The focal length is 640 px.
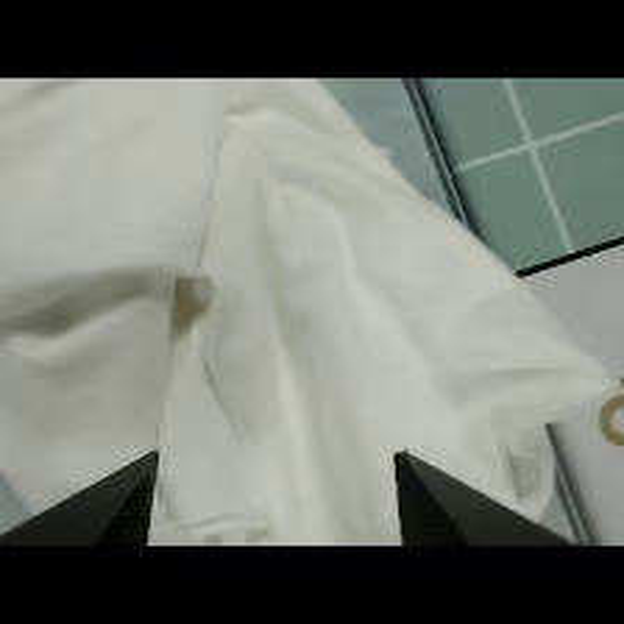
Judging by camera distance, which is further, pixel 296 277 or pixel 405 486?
pixel 296 277

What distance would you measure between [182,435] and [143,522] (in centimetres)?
10.6

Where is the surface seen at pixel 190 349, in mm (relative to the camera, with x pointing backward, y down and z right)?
(-293, 1, -37)

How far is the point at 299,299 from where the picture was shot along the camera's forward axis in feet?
0.970

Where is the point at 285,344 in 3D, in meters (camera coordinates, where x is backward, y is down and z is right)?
(-0.297, -0.001, 0.007)

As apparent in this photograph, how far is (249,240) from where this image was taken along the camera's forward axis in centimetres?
29.7

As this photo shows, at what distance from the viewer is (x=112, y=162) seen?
29.1 cm

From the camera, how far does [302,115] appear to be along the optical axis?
29.5 cm

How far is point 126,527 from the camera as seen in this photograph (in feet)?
0.533

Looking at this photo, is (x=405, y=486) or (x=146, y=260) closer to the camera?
(x=405, y=486)

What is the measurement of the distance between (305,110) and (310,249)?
6.4 cm

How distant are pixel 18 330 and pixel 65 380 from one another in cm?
3.0

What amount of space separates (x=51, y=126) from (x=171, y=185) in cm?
6.1

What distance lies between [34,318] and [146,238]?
61 millimetres

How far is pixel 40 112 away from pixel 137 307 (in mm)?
99

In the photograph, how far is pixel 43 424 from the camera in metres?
0.280

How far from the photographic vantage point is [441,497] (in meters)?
0.160

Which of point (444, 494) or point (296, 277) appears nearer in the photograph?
point (444, 494)

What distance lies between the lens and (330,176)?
29.4cm

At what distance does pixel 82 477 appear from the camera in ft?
0.920

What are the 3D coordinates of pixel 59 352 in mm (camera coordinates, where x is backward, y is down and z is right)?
(-279, 2, -92)
